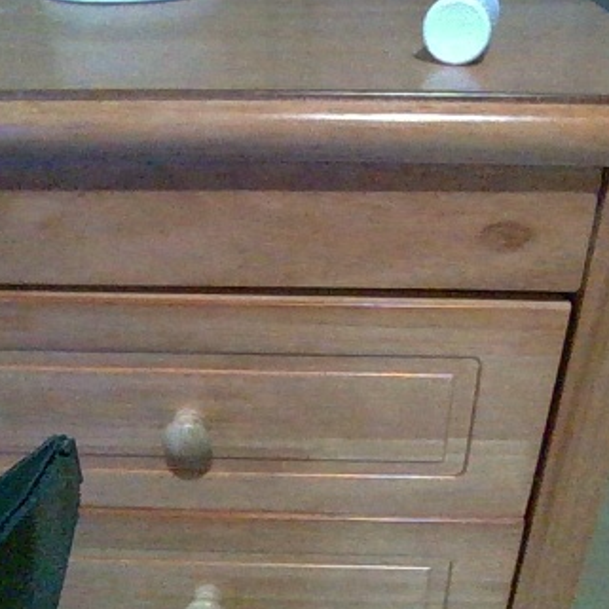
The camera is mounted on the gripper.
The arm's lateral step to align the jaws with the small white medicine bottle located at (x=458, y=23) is 5 centimetres to the right.
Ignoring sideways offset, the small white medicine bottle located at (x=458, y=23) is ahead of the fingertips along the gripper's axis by 27 centimetres.
